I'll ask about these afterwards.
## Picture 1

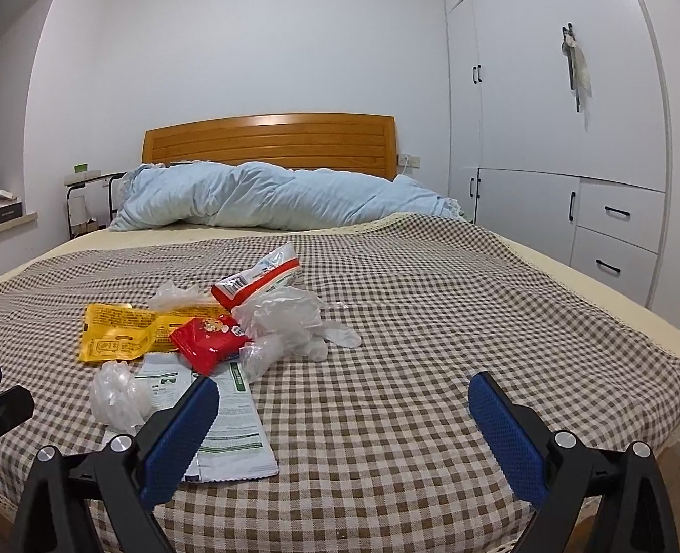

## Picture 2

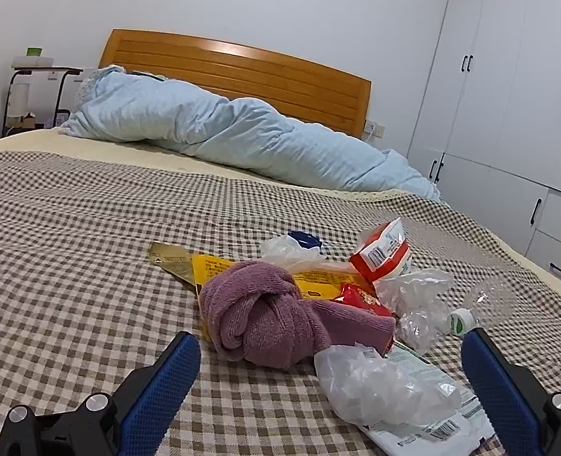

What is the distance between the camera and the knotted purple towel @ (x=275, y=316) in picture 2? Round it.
0.21 m.

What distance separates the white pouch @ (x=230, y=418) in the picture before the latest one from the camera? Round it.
0.21 m.

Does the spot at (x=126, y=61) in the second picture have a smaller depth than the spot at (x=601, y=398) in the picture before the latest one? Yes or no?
No.

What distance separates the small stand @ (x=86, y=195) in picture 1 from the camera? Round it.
1.62 m.

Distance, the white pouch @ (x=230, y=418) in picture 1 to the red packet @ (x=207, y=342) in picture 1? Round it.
0.10 m.

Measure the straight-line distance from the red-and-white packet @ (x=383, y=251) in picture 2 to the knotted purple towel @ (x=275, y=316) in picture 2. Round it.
0.19 m.

